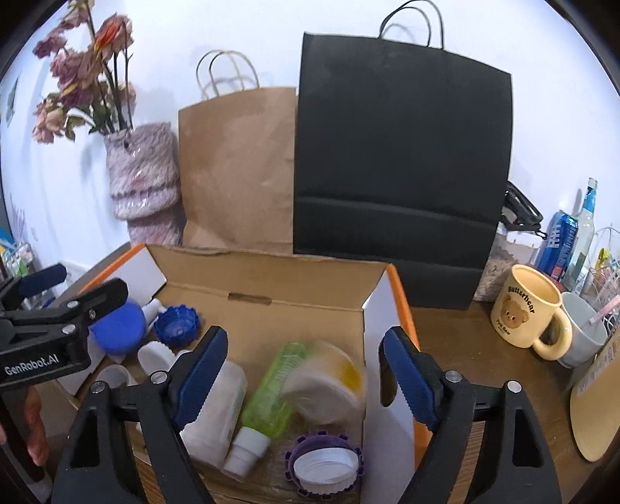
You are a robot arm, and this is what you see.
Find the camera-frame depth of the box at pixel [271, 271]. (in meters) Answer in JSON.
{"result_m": 0.270}

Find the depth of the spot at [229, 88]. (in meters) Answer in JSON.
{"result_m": 0.290}

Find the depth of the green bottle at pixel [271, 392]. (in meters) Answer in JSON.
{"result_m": 0.154}

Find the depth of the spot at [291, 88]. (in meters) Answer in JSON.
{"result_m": 0.245}

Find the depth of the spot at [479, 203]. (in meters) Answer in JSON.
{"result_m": 0.213}

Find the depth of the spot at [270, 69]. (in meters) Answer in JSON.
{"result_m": 0.267}

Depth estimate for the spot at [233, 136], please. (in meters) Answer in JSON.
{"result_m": 0.277}

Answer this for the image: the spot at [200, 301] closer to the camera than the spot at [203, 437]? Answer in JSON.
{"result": false}

